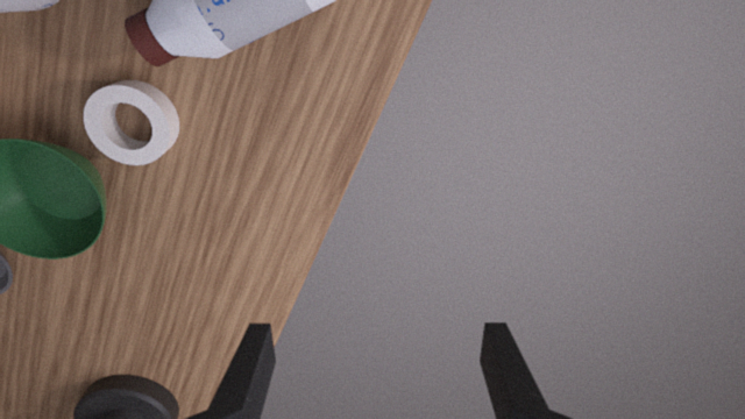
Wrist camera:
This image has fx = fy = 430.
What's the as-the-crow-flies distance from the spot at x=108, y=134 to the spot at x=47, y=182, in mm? 71
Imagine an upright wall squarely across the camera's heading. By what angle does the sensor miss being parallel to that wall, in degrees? 63
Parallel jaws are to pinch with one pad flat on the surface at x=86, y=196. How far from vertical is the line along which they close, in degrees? 0
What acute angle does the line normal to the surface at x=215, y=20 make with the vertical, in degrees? 18
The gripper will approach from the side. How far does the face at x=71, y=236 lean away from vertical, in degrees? 26
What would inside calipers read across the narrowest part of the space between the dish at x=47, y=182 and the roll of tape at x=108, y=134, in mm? 13
